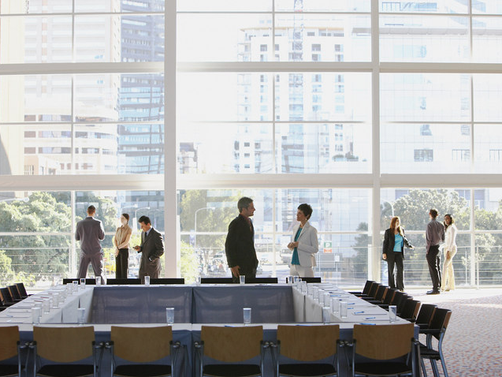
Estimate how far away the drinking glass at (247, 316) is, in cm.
576.6
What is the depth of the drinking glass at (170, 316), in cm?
582.8
